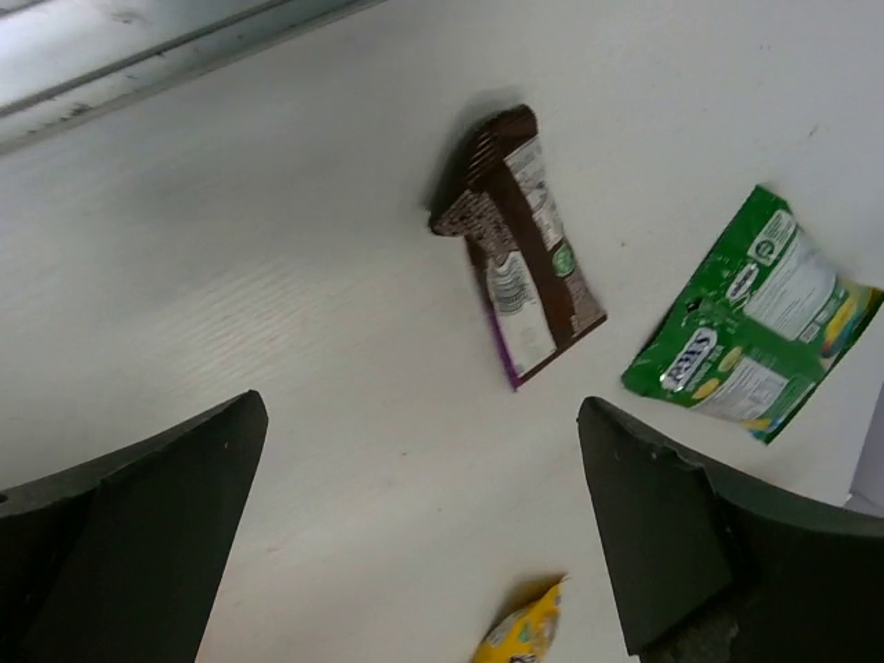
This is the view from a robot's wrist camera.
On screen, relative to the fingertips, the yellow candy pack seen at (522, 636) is lower.
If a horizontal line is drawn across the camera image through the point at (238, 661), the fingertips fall above it.
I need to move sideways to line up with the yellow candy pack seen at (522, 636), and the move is 0.063 m to the right.
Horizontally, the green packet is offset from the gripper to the right.
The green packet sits 0.325 m from the camera.
